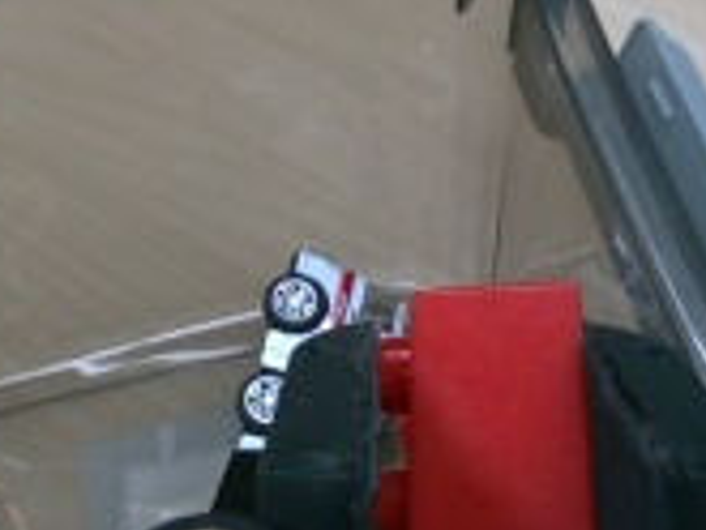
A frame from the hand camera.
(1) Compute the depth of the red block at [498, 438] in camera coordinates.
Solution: Maybe 98 millimeters.
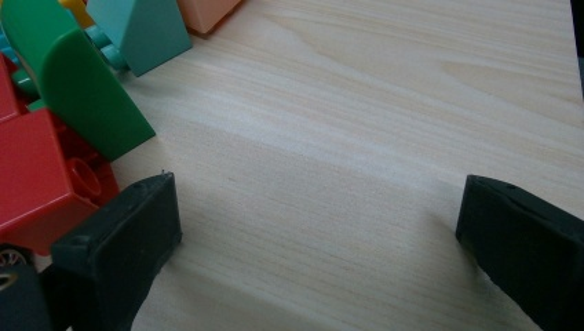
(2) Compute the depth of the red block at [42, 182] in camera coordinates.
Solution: Maybe 72 millimeters.
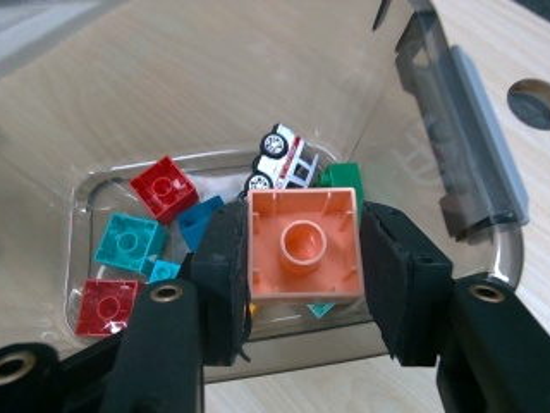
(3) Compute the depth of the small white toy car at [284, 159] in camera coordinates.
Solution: Maybe 229 millimeters.
